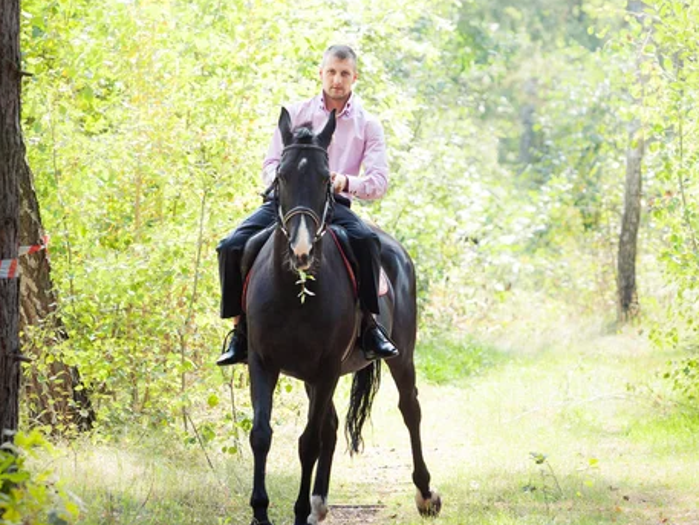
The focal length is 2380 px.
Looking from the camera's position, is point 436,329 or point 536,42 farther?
point 536,42

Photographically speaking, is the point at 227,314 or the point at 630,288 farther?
the point at 630,288

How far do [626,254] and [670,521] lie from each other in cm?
2471

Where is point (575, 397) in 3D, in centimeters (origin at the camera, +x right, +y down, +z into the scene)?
(255, 152, 2678)

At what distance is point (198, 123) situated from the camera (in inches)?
788

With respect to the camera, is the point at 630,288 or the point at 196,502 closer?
the point at 196,502

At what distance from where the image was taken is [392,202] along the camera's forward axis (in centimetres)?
3533

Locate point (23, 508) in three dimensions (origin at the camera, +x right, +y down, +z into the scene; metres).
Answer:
(-1.22, 0.92, 8.90)

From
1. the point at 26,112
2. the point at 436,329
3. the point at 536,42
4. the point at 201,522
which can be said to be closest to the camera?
the point at 201,522

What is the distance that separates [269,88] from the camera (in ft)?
74.5

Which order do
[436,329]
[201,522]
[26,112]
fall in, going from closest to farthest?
[201,522]
[26,112]
[436,329]

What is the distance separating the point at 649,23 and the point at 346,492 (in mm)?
5939

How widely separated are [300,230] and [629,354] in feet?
67.5

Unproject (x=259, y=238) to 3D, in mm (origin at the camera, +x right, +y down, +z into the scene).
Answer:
(-604, -164, 15903)

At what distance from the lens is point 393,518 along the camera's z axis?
56.1 feet

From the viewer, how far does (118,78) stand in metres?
20.5

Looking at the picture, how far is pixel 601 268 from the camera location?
47.8 m

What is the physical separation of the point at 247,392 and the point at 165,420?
6.16ft

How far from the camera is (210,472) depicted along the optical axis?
18699 millimetres

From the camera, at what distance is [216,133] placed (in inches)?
782

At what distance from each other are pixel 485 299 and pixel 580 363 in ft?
56.3

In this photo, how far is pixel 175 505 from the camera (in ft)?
51.0

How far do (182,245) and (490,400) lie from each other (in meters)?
9.19
